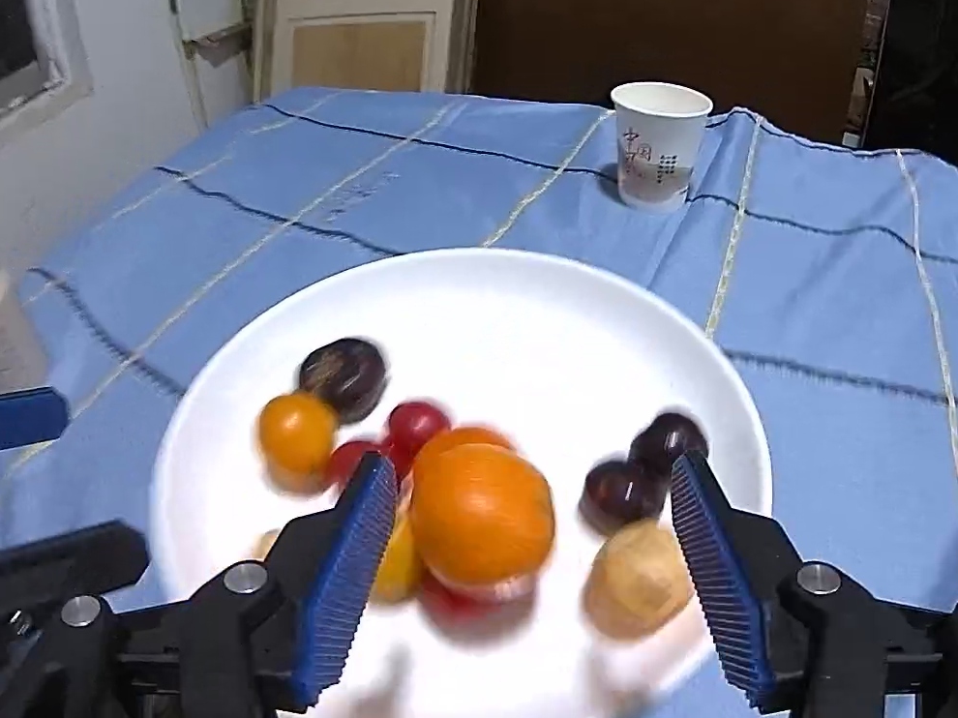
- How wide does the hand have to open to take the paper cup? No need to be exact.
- 6 centimeters
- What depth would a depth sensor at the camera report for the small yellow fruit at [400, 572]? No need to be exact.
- 19 centimeters
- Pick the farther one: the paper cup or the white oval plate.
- the paper cup
